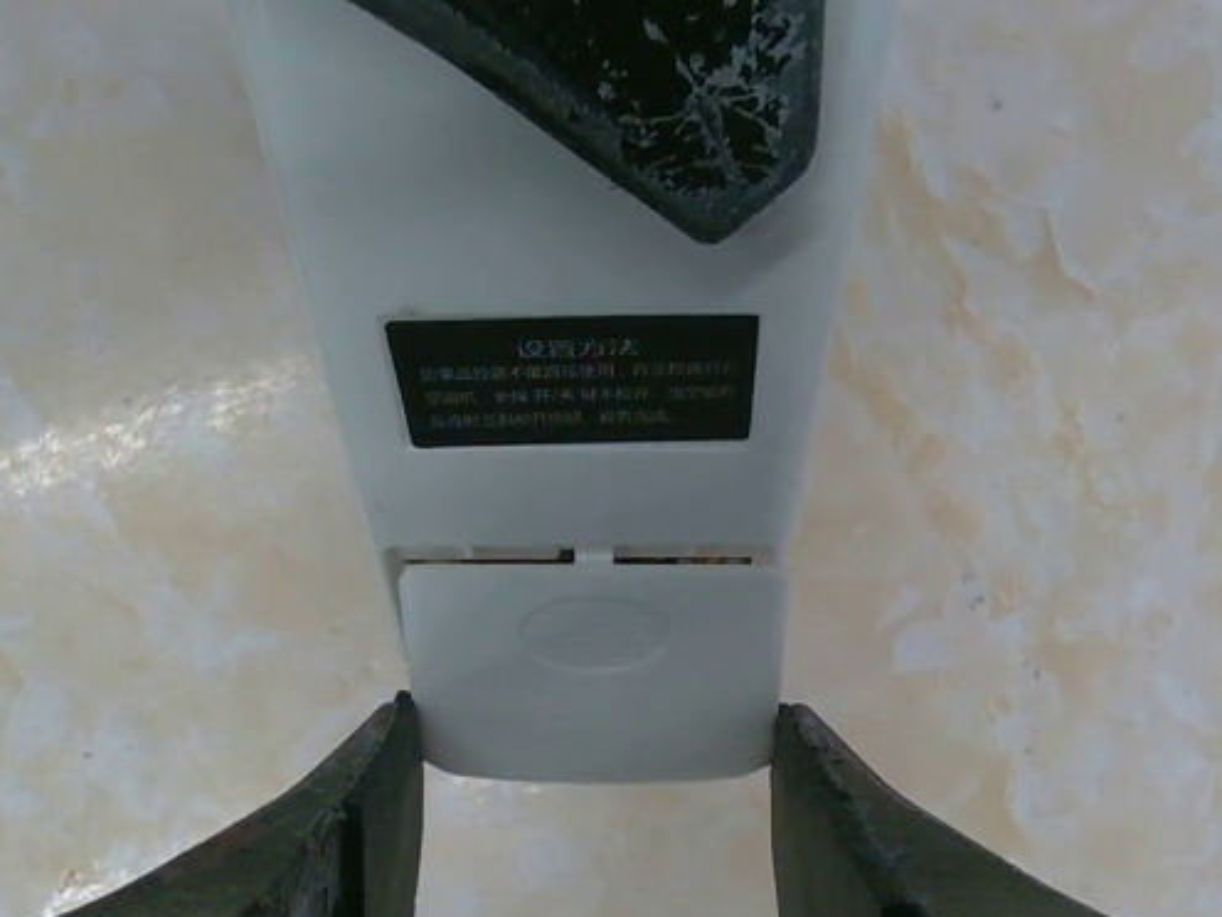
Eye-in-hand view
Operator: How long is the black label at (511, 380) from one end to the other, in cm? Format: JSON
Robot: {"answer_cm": 3.4}
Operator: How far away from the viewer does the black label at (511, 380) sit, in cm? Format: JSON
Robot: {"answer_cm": 10.2}
